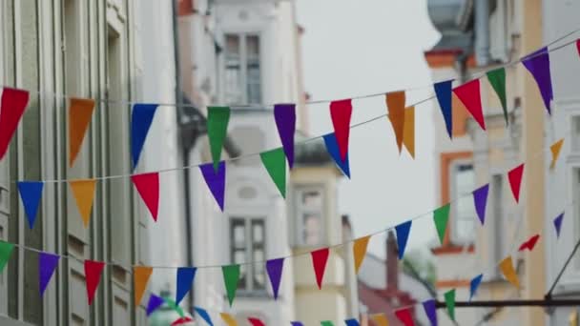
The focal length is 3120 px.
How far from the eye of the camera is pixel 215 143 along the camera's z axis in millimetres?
22656

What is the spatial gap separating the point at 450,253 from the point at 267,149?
4543 mm

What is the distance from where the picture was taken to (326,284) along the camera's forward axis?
63.9 meters

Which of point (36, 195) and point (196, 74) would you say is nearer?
point (36, 195)

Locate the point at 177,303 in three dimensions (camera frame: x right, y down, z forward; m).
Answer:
(-0.91, 1.15, 25.39)

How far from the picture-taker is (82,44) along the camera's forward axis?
27812 millimetres

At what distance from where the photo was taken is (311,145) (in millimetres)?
64312

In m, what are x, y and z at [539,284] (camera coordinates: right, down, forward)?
(2.91, 1.42, 36.34)

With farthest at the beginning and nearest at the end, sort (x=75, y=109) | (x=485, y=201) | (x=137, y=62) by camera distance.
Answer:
(x=137, y=62) > (x=485, y=201) > (x=75, y=109)

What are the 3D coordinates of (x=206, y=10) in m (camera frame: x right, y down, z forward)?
(-1.38, -2.51, 51.53)

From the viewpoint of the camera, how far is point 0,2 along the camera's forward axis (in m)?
24.0

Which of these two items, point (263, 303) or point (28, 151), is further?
point (263, 303)

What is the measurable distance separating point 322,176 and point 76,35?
3688cm

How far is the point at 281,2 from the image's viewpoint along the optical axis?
5981 cm

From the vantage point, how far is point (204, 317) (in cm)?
2812

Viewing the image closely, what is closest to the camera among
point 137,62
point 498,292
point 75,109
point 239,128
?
point 75,109

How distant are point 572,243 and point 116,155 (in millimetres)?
6076

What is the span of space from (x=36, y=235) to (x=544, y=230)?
11.4 meters

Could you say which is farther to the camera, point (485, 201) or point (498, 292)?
point (498, 292)

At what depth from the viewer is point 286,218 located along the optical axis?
199ft

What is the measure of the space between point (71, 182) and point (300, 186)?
42179mm

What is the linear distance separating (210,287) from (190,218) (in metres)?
1.68

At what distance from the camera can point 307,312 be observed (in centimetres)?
6331
